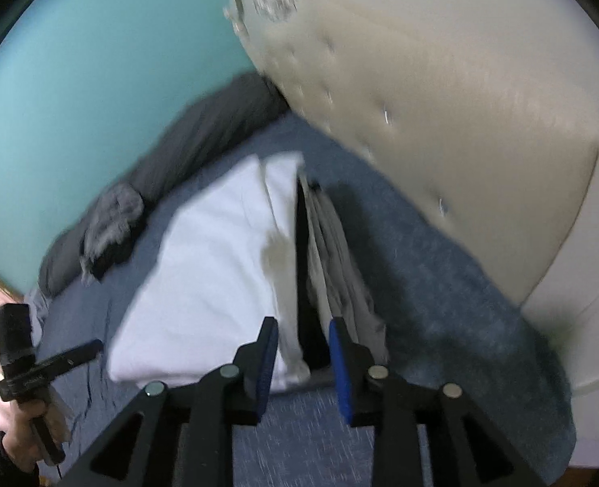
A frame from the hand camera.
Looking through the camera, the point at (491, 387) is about 0.153 meters away.
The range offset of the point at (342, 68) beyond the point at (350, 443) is 0.108 meters.
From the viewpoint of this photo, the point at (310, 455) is 0.198 meters away.
